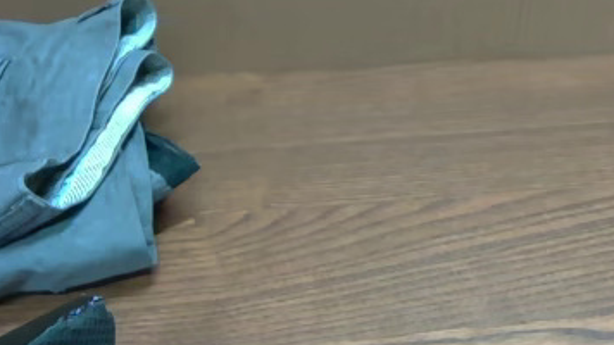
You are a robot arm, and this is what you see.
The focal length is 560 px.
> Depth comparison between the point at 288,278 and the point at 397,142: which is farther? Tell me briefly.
My answer is the point at 397,142.
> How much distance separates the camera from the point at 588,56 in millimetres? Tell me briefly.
597 mm, roughly.
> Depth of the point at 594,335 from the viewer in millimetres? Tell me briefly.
The point at 594,335 sits about 291 mm away.
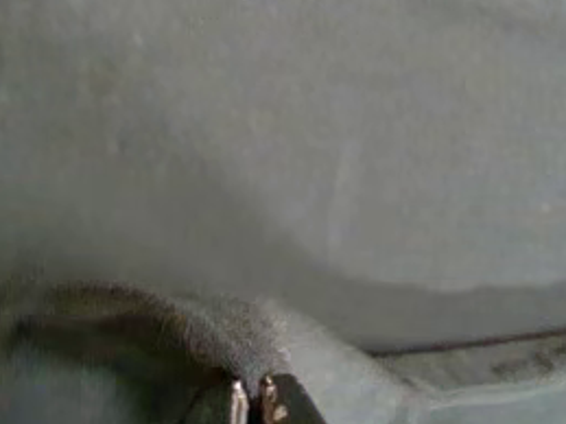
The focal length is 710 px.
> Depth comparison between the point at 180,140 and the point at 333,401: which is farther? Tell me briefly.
My answer is the point at 333,401.
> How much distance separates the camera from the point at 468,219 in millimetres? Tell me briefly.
363 mm, roughly.
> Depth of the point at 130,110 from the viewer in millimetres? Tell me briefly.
The point at 130,110 sits about 235 mm away.
